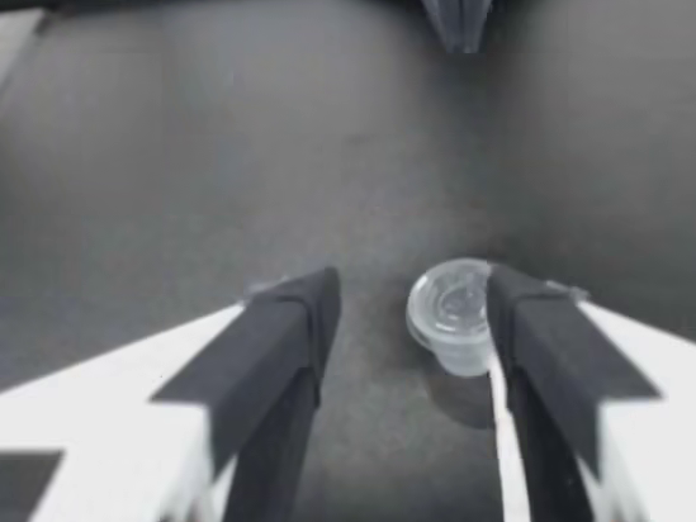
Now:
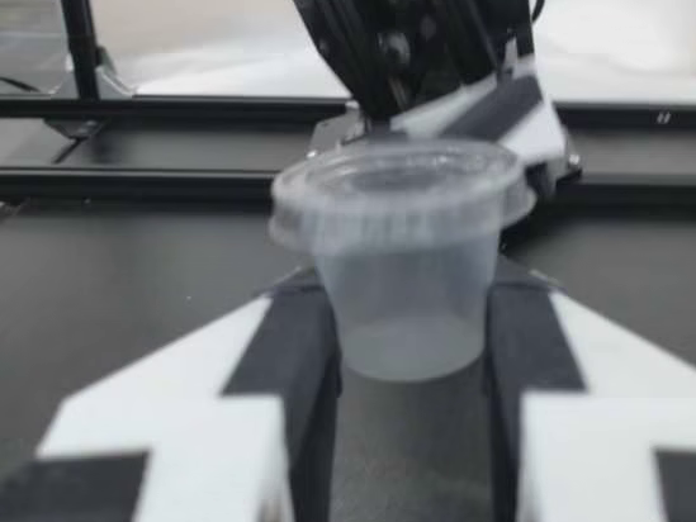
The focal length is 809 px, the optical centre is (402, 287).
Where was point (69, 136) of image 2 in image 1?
out of view
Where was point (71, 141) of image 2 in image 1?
out of view
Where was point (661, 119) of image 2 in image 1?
out of view
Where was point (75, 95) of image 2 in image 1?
out of view
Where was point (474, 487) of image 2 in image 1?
[503, 230]
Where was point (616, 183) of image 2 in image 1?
out of view
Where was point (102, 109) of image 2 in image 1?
out of view
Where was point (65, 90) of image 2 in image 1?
out of view
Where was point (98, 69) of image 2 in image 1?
out of view
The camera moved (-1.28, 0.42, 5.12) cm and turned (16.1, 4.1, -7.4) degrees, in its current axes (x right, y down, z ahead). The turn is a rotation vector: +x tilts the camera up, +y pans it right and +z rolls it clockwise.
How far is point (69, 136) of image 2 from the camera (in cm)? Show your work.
Same point in image 1: out of view, so can't triangulate
Depth: about 69.1 cm
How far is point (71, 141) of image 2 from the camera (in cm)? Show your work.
Same point in image 1: out of view, so can't triangulate
Depth: about 67.9 cm
